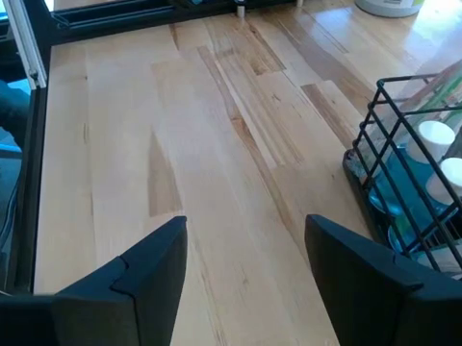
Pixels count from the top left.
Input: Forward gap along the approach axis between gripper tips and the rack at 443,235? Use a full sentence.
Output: In the pointing direction, the distance still to close between the jaws and the rack at 443,235 is 6.6cm.
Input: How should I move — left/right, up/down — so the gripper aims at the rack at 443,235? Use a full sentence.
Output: To center the rack at 443,235 on the tool axis, the gripper moves 12.4cm to the right and 4.7cm down.
